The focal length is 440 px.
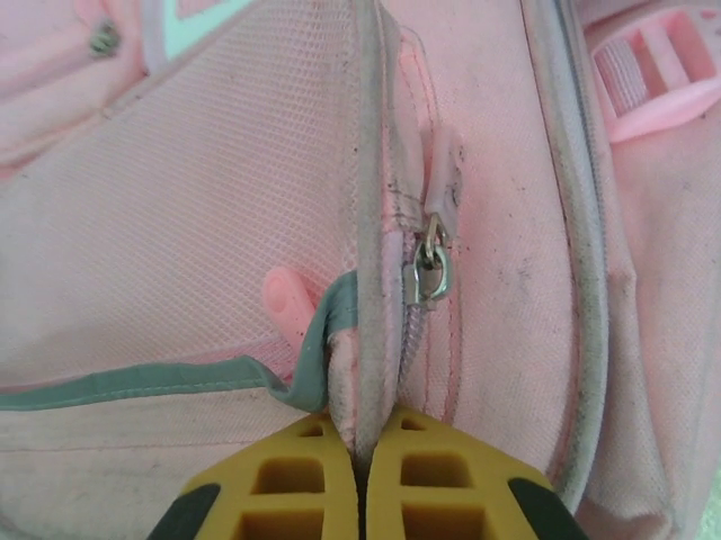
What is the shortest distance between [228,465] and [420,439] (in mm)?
32

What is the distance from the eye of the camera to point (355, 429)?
0.262 ft

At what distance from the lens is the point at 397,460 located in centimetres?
7.0

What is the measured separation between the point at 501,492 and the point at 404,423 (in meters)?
0.026

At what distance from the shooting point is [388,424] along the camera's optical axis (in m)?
0.082

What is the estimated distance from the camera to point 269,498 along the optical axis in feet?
0.196

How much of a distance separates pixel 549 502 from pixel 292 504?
0.034m

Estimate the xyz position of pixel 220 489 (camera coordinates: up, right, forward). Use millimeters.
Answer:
(-31, -19, 62)

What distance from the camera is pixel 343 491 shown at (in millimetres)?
61

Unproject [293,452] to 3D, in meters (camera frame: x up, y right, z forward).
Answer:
(-0.030, -0.010, 0.072)

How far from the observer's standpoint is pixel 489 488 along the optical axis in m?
0.061

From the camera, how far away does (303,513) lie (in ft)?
0.194

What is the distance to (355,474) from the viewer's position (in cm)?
6.8
